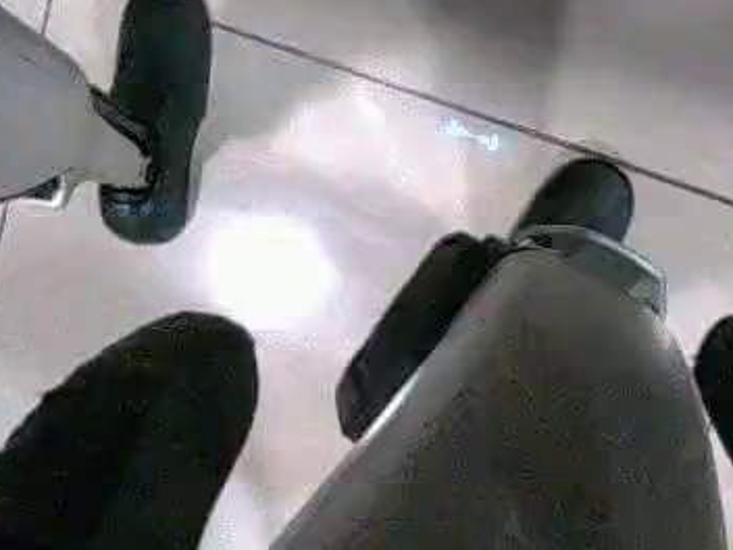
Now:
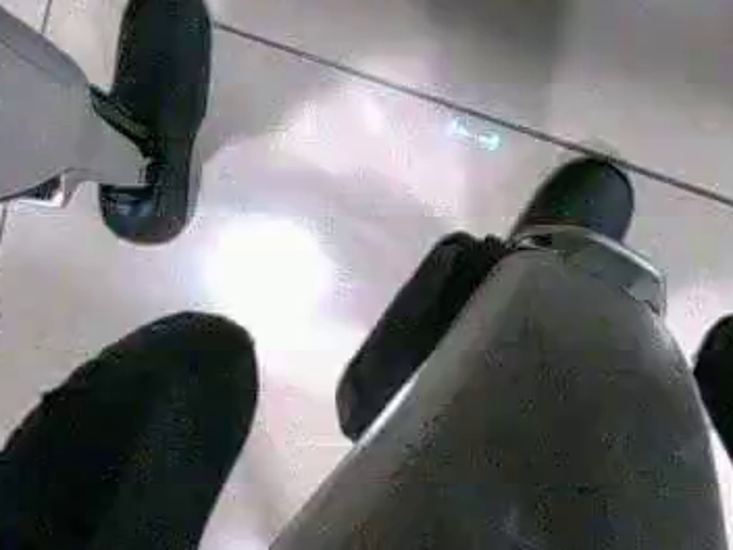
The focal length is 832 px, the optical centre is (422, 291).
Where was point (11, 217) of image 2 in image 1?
[11, 217]
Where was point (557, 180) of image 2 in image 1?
[556, 180]
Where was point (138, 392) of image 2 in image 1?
on the gripper
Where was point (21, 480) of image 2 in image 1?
on the gripper
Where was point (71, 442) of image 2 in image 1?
on the gripper
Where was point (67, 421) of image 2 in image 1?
on the gripper
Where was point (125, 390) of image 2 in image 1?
on the gripper
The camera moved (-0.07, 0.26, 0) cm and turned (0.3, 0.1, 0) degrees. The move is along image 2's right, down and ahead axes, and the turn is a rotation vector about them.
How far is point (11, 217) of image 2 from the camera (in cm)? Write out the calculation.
Match in image 1: (11, 217)
Lens distortion: small
Without the rotation = (11, 217) rotated by (-0.3, -0.1, 0) degrees = (9, 221)
Parallax in y = 221 - 217 = 4 px, too small to triangulate
Depth ~ 55.3 cm
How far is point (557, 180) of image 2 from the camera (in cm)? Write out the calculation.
Match in image 1: (556, 180)
Lens distortion: small
Without the rotation = (556, 180) rotated by (-0.3, -0.1, 0) degrees = (554, 184)
Parallax in y = 184 - 180 = 4 px, too small to triangulate
Depth ~ 46.0 cm
